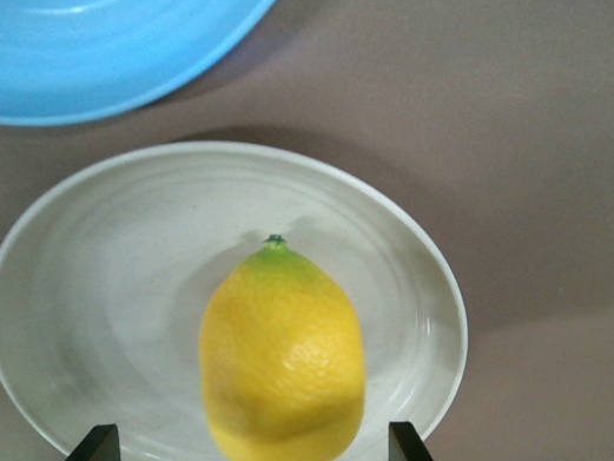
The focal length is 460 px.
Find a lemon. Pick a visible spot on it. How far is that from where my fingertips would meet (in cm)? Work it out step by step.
Where the fingertips would meet: pixel (255, 429), depth ≈ 16.4 cm
Lemon: pixel (281, 355), depth ≈ 16.2 cm
Forward = object depth - fingertip depth = 16.2 - 16.4 = -0.2 cm
Right of the fingertips ≈ 0.9 cm
Down from the fingertips ≈ -2.7 cm
Distance = sqrt(forward^2 + right^2 + down^2) = sqrt((-0.2)^2 + 0.9^2 + (-2.7)^2) = 2.9 cm
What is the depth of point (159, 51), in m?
0.14
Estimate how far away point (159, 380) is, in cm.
21.3
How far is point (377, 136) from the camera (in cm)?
16.4
